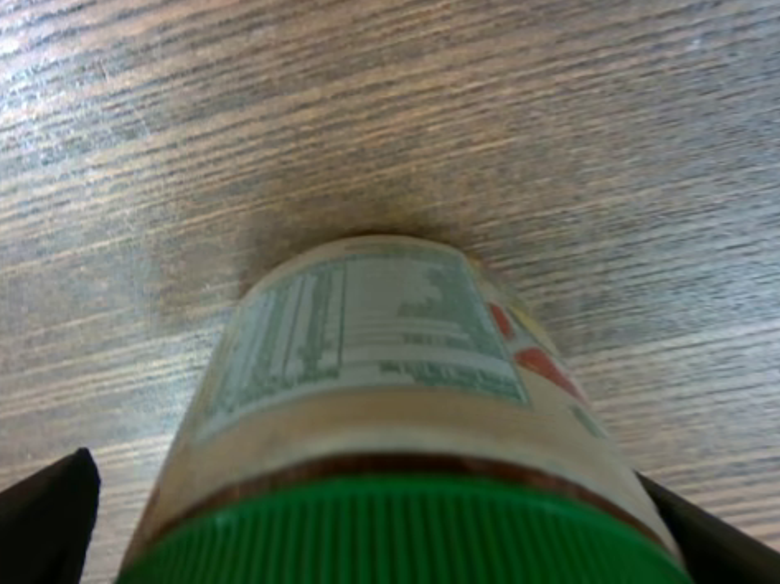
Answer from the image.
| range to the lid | 2 inches |
